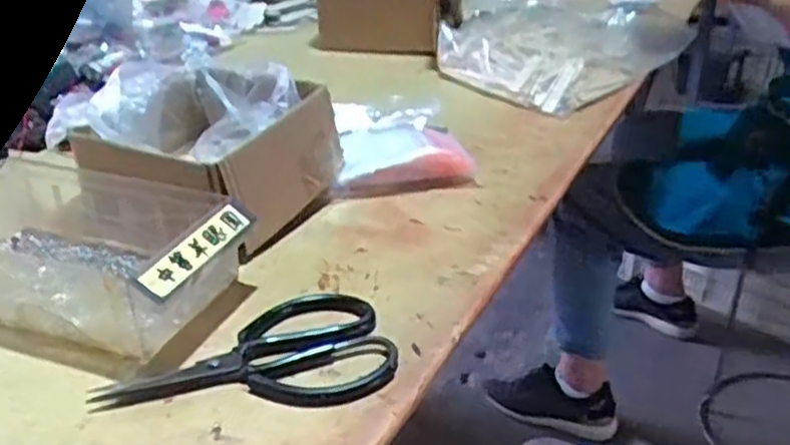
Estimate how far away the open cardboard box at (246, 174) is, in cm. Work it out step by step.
Edges: (72, 152), (341, 152)
Real size ≈ 23.9 cm
Apparent size = 341 - 72 = 269 px
Focal length ≈ 730 px
Depth = focal length * real size / apparent size = 730 * 23.9 / 269 = 64.9 cm
